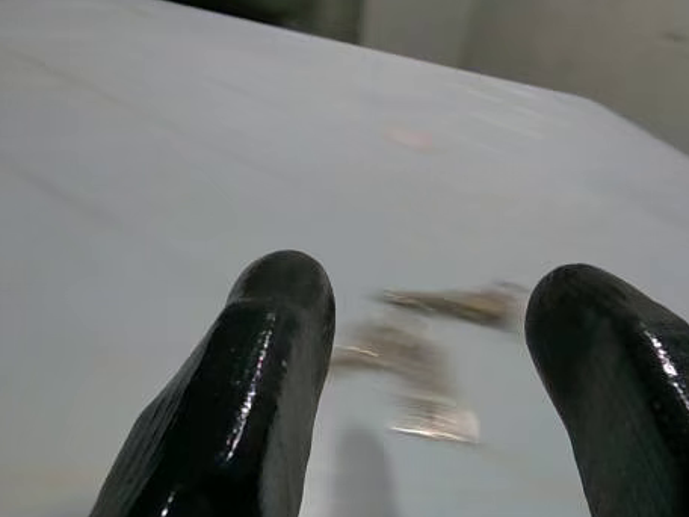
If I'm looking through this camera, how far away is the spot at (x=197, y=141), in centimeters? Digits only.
38.7
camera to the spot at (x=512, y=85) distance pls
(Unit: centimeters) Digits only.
84.2
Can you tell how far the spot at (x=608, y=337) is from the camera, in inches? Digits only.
3.0
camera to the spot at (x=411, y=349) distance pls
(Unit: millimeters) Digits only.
233
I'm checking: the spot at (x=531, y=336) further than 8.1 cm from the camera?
Yes
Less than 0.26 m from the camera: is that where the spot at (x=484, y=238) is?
No
